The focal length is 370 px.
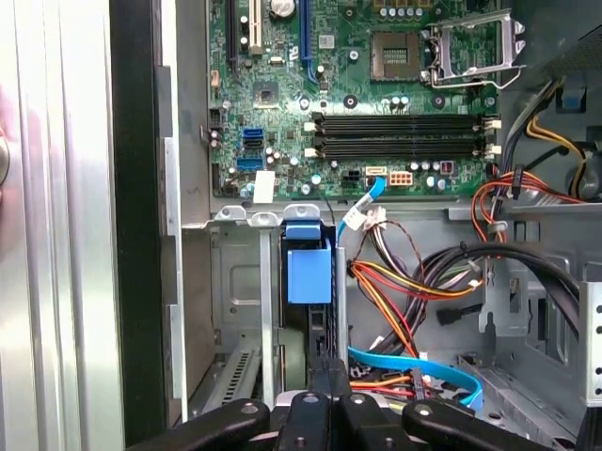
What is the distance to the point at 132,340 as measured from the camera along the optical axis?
0.167 metres

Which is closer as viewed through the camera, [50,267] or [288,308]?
[288,308]

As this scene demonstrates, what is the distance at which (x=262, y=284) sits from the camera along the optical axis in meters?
0.185

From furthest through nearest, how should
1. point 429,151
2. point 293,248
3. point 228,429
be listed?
point 429,151 > point 293,248 > point 228,429

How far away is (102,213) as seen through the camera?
0.342m

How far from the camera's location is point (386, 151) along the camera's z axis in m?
0.315

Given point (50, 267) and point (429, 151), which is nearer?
point (429, 151)

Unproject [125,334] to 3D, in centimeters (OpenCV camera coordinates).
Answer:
(-7.9, 4.7, 16.6)

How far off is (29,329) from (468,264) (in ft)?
1.321

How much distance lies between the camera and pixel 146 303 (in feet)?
0.546

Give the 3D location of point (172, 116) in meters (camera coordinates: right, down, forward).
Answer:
(-0.059, -0.052, 0.169)

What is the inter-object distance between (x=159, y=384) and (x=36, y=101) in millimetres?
312

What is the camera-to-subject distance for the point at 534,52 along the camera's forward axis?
0.279m

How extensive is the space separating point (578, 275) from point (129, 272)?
256 mm

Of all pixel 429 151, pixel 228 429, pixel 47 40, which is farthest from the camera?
pixel 47 40

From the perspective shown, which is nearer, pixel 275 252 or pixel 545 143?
pixel 275 252

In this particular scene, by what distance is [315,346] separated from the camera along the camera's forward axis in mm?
188

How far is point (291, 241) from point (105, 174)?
0.244 meters

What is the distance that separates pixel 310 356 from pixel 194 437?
0.102 m

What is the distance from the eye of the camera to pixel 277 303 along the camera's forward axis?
18.9 cm

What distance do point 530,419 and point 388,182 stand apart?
0.192 metres

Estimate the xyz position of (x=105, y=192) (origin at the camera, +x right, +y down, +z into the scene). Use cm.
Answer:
(-18.0, -3.6, 34.1)

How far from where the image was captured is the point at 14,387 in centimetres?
34.6
